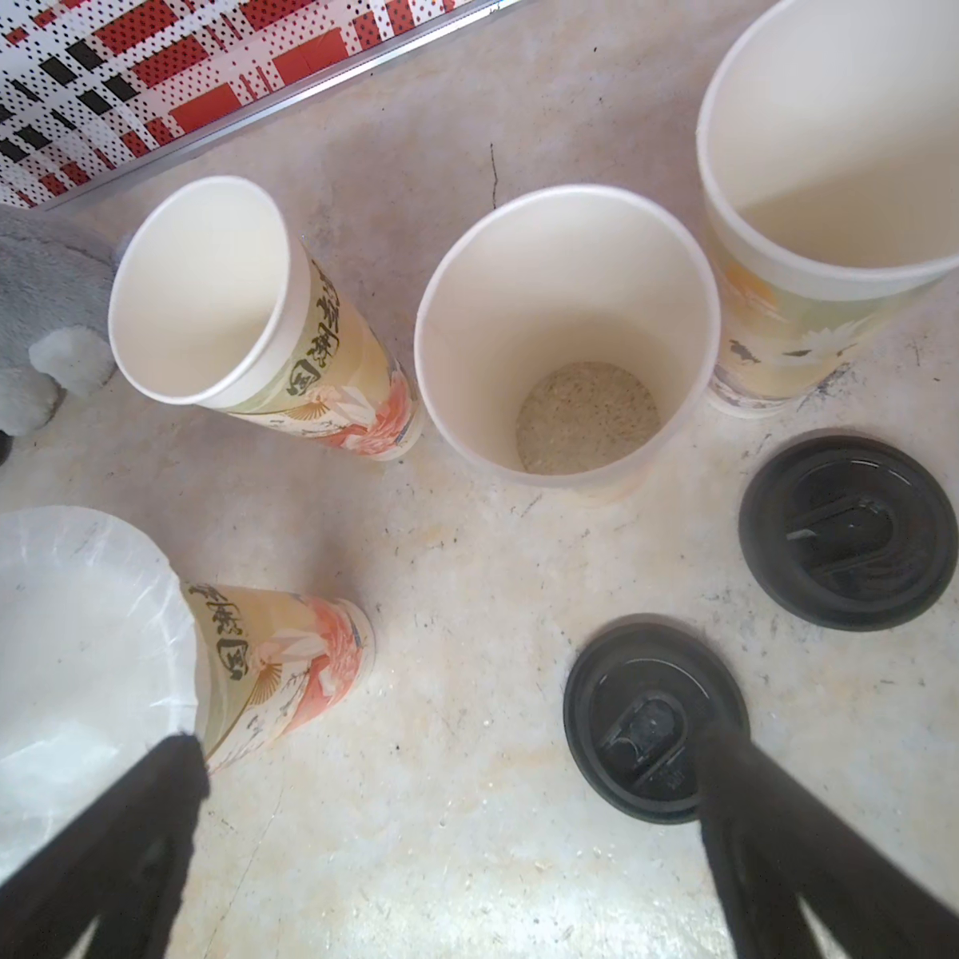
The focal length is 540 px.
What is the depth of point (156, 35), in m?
0.447
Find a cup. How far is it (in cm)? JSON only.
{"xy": [899, 128], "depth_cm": 15.5}
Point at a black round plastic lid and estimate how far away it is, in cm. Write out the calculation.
Pixel: (649, 684)
Endpoints: (603, 796), (695, 638)
Span in pixels = sqrt((695 - 603)^2 + (796 - 638)^2) = 183 px
Real span ≈ 8.7 cm
Distance = focal length * real span / span in pixels = 540 * 8.7 / 183 = 25.7 cm
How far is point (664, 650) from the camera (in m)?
0.275
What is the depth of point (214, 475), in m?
0.409
